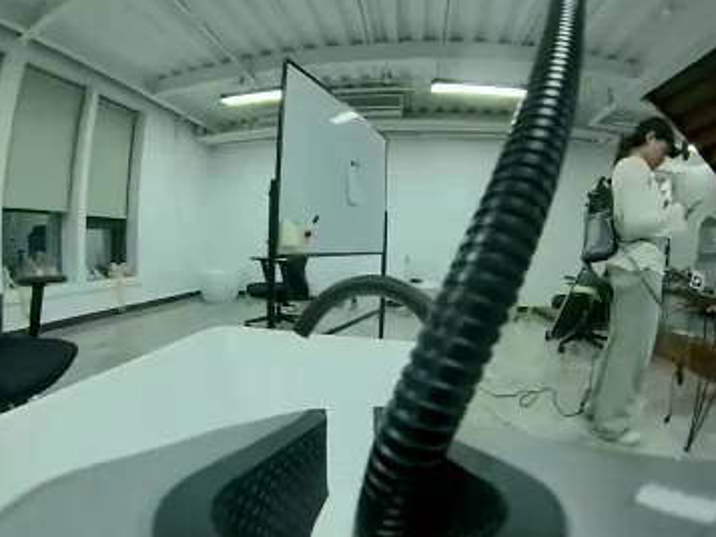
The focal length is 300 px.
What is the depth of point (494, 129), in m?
3.608
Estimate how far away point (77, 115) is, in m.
2.489
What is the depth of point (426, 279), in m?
4.111
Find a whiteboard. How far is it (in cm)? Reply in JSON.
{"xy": [335, 169], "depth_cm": 161.0}
